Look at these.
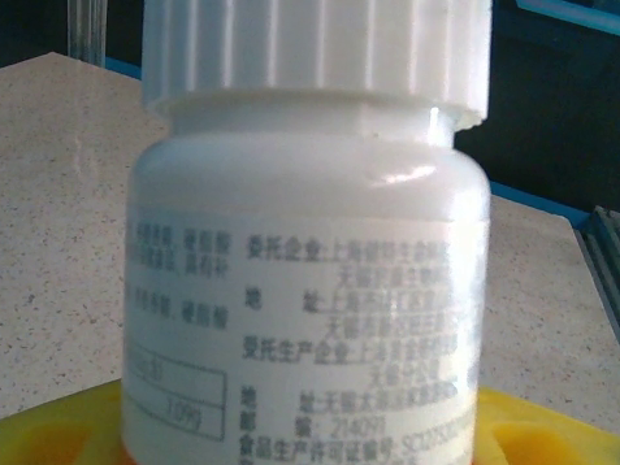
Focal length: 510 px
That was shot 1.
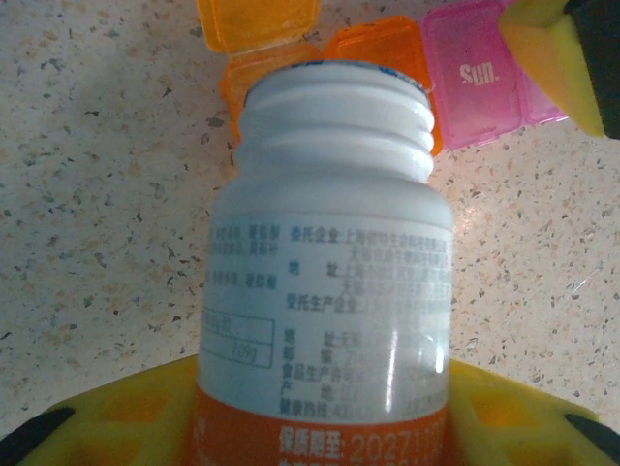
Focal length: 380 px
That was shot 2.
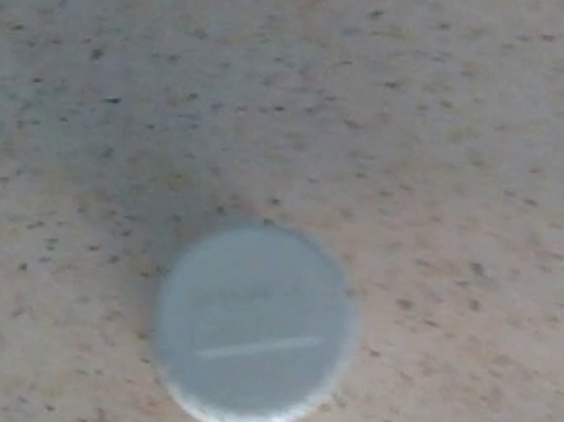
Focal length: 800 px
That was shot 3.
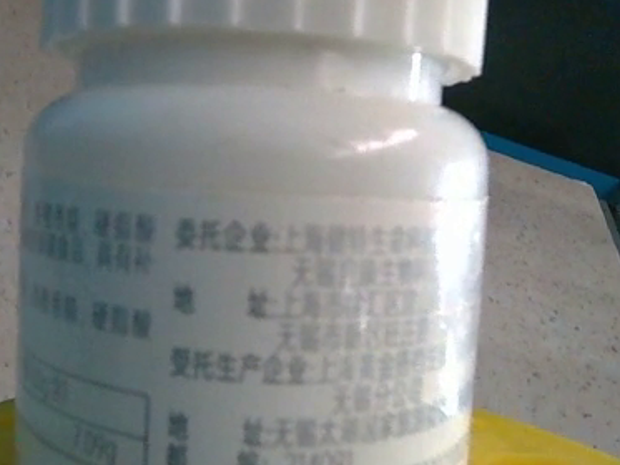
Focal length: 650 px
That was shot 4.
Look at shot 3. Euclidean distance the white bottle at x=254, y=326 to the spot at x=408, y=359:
9.9 cm.
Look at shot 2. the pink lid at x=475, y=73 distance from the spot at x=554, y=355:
12.5 cm.
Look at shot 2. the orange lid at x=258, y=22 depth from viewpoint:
8.9 cm.
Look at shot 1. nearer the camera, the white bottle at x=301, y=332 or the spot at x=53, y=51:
The white bottle at x=301, y=332.
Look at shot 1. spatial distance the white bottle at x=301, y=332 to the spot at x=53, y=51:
76.0 cm.
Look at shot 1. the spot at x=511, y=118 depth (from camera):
62.9 cm.
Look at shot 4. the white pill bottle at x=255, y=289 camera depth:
4.7 cm.
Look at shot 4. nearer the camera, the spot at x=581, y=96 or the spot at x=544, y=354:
The spot at x=544, y=354.
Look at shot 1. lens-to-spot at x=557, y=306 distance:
45.8 cm.
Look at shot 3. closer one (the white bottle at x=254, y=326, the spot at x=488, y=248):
The white bottle at x=254, y=326.
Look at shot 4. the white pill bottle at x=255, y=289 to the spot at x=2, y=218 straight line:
35.2 cm.
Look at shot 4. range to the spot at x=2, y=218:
35.4 cm.
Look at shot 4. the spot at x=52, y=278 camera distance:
5.1 cm.
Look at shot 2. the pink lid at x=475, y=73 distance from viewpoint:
11.1 cm.
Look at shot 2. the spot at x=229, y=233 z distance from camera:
6.1 cm.
